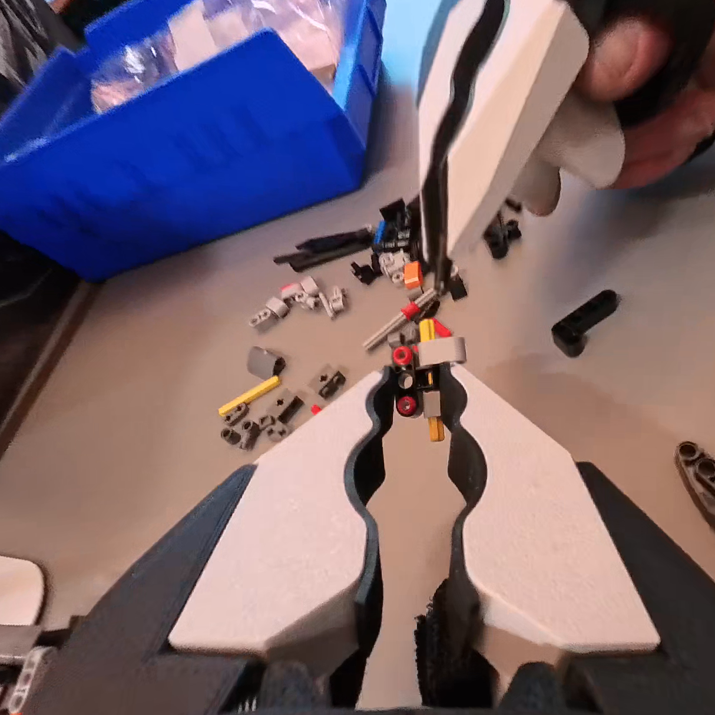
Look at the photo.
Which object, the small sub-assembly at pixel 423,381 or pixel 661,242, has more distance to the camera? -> Pixel 661,242
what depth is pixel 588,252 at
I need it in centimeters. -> 22.4 cm
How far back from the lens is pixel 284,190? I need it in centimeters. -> 35.1 cm
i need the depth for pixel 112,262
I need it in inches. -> 16.9 in
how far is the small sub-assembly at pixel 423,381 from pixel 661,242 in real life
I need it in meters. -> 0.142 m
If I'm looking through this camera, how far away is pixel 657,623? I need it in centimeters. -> 5.6 cm
